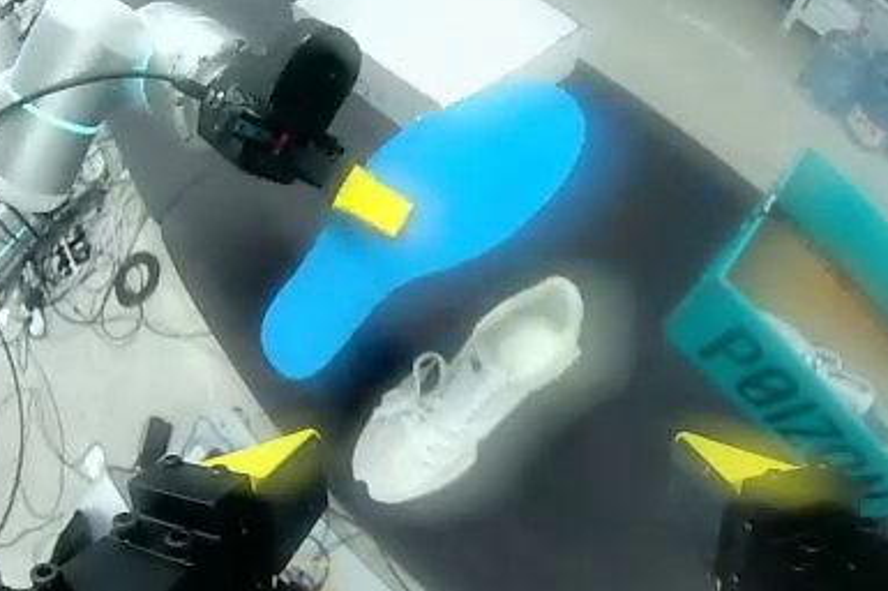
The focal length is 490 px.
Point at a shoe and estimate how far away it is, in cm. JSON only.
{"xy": [430, 425], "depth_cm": 42.0}
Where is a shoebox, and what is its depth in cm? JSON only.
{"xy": [813, 259], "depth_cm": 62.8}
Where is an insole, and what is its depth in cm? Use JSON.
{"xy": [480, 165], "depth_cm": 25.5}
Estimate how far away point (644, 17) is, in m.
2.149
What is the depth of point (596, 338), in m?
0.564
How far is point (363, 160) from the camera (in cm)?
65.1
